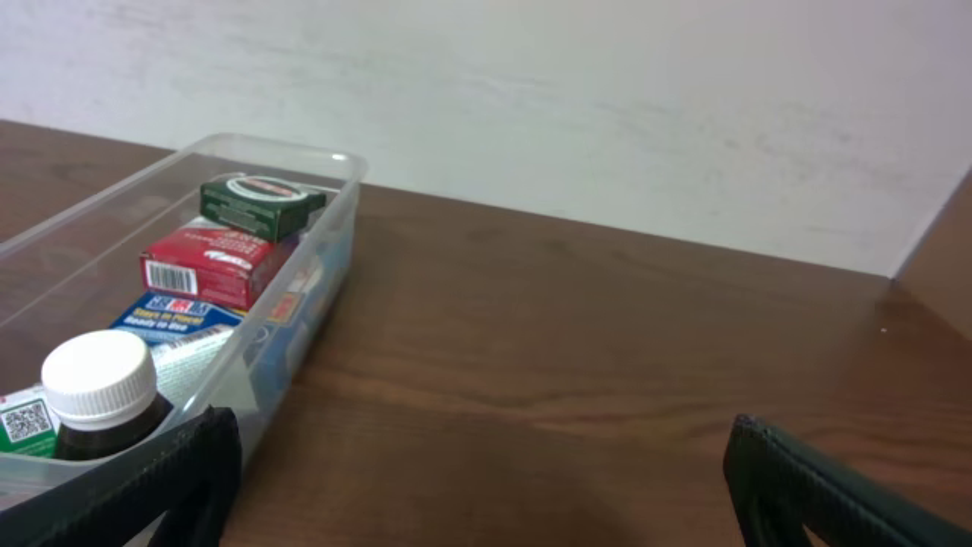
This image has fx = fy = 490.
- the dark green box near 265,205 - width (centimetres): 7.2
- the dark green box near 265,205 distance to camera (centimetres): 33.2
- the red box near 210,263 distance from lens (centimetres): 30.5
